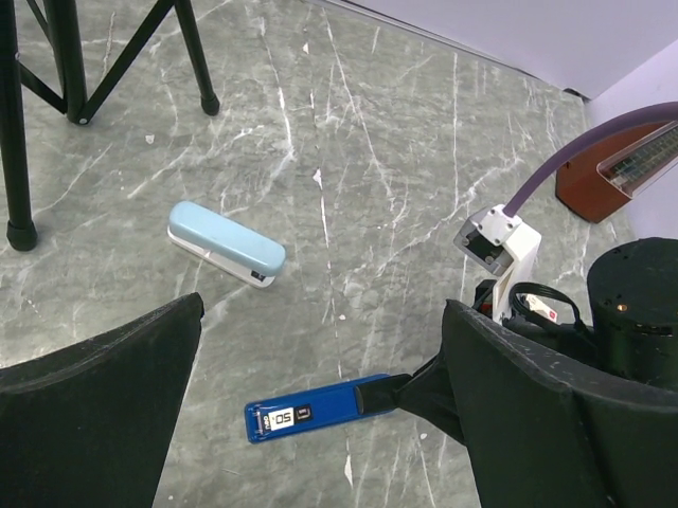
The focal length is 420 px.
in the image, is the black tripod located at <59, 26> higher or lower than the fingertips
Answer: The black tripod located at <59, 26> is higher in the image.
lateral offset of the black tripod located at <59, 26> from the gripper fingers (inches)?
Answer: 7.3 inches left, roughly.
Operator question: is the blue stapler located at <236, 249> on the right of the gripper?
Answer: No.
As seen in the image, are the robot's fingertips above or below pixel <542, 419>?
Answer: In the image, the robot's fingertips are above pixel <542, 419>.
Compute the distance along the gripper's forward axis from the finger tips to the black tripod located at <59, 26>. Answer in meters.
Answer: 0.215 meters in the pointing direction.
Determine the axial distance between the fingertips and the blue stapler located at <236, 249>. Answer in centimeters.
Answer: 14.5 centimeters along the approach axis.
